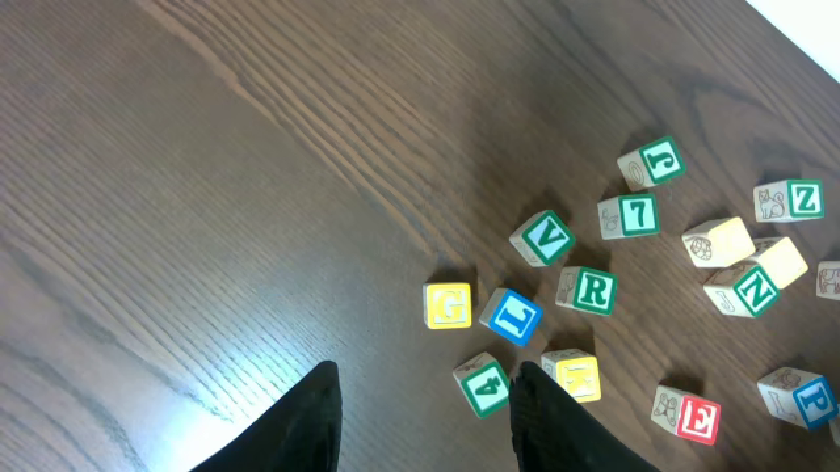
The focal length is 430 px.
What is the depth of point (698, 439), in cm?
30.0
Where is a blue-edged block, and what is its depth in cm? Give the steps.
Position in the image: (512, 315)
Endpoints: (500, 335), (523, 297)
Size in pixels = √((523 − 500)² + (335 − 297)²) = 44 px
Real size ≈ 3.1 cm
Distance from the camera = focal length × real size ÷ size in pixels = 430 × 3.1 ÷ 44 = 30.3 cm
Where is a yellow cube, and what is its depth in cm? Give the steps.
Position in the image: (448, 302)
Endpoints: (424, 306), (470, 306)
Size in pixels = 470 − 424 = 46 px
Real size ≈ 3.1 cm
Distance from the camera = focal length × real size ÷ size in pixels = 430 × 3.1 ÷ 46 = 29.0 cm
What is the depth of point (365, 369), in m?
0.312
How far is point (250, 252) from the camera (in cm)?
31.1
